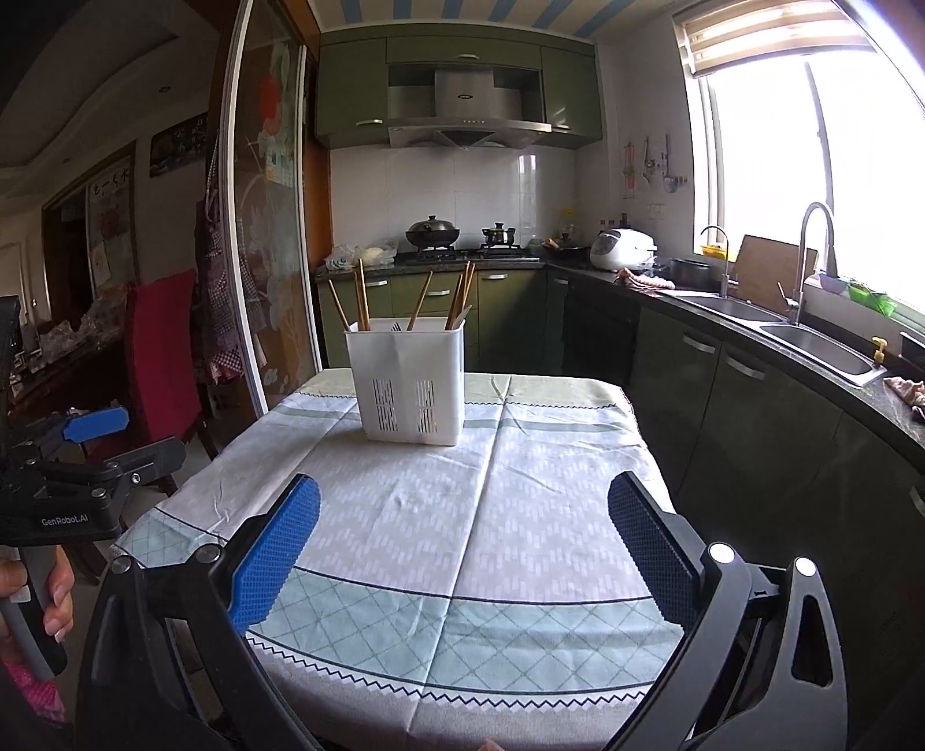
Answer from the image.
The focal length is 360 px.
the white basket - width = 0.140 m
camera proximity the white basket vs the rice cooker = the white basket
